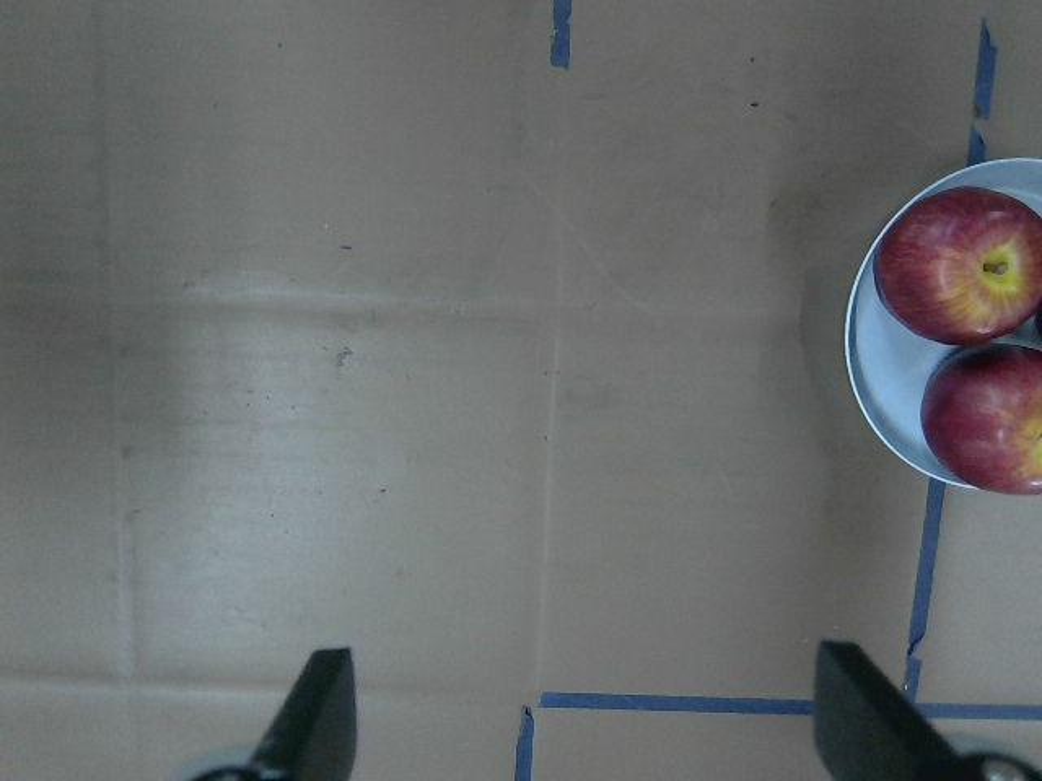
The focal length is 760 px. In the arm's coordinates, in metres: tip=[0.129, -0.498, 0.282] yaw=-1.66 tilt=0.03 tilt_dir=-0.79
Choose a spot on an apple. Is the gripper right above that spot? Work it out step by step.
Apple: pixel (956, 267)
Going straight down, the gripper lands at: (538, 454)
Gap right in the picture ≈ 0.199 m
Gap up in the picture ≈ 0.097 m
Picture right, in the arm's axes = (cos(yaw), sin(yaw)) = (cos(-1.66), sin(-1.66)) = (-0.089, -0.996)
Picture up, in the arm's axes = (-sin(yaw), cos(yaw)) = (0.996, -0.089)
Move = gap right * picture right + gap up * picture up = 0.199 * (-0.089, -0.996) + 0.097 * (0.996, -0.089) = (0.079, -0.207) m
Target = tip + move = (0.129, -0.498) + (0.079, -0.207) = (0.208, -0.705) m
Distance to move = sqrt(0.079^2 + (-0.207)^2) = 0.222 m
Lined up (within 0.02 m)? 0.222 >= 0.02, so no
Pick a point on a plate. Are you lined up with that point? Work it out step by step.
Plate: pixel (891, 362)
Going straight down, the gripper lands at: (538, 454)
Gap right in the picture ≈ 0.200 m
Gap up in the picture ≈ 0.050 m
Picture right, in the arm's axes = (cos(yaw), sin(yaw)) = (cos(-1.66), sin(-1.66)) = (-0.089, -0.996)
Picture up, in the arm's axes = (-sin(yaw), cos(yaw)) = (0.996, -0.089)
Move = gap right * picture right + gap up * picture up = 0.200 * (-0.089, -0.996) + 0.050 * (0.996, -0.089) = (0.032, -0.204) m
Target = tip + move = (0.129, -0.498) + (0.032, -0.204) = (0.161, -0.702) m
Distance to move = sqrt(0.032^2 + (-0.204)^2) = 0.206 m
Lined up (within 0.02 m)? 0.206 >= 0.02, so no
